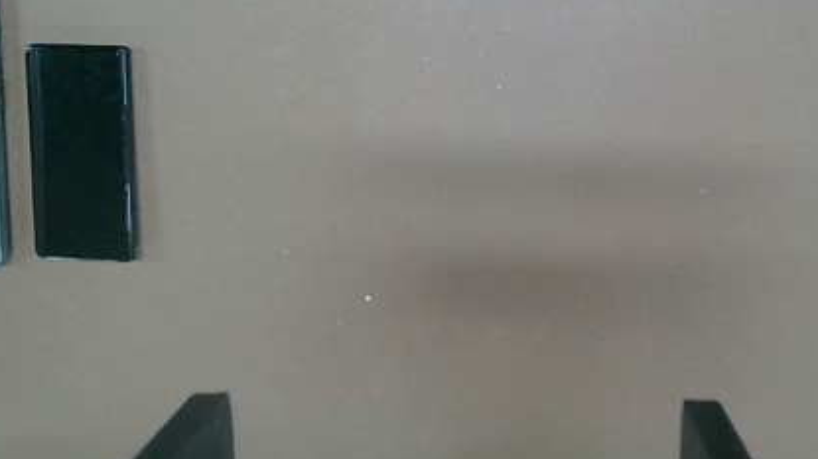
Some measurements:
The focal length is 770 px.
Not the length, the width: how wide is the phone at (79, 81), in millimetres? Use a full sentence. The breadth of the phone at (79, 81) is about 76 mm.
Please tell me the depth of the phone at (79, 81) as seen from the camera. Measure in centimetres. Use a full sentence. Measured from the camera, the phone at (79, 81) is 54.1 cm away.
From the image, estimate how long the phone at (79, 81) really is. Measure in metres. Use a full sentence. The actual length of the phone at (79, 81) is close to 0.156 m.
